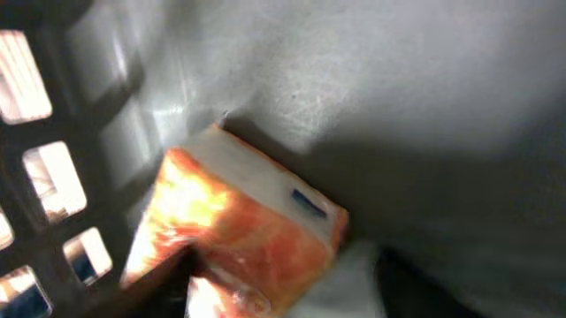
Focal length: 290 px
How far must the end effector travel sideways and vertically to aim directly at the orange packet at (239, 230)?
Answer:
left 1.1cm; up 2.0cm
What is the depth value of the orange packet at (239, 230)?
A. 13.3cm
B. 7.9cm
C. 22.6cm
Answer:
B. 7.9cm
